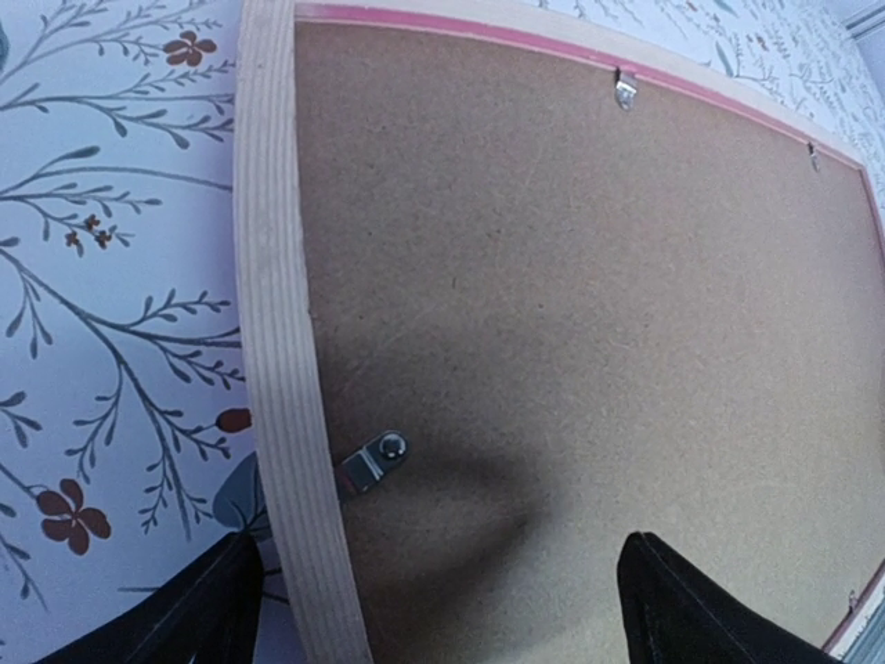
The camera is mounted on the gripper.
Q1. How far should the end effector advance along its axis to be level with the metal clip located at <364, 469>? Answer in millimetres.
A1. Estimated 18 millimetres.

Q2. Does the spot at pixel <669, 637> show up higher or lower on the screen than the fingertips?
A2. The spot at pixel <669, 637> is lower in the image.

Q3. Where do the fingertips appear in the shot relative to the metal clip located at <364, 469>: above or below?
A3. The fingertips appear below the metal clip located at <364, 469> in the shot.

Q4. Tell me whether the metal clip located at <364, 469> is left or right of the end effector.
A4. Should be left.

